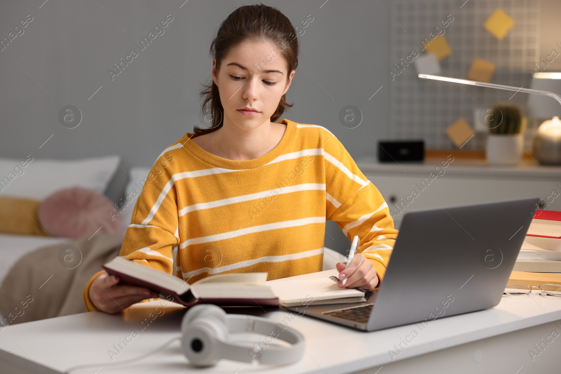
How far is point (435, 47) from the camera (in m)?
5.962
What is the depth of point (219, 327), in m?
2.420
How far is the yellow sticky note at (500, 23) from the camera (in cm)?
588.0
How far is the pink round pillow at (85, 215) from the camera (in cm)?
584.3
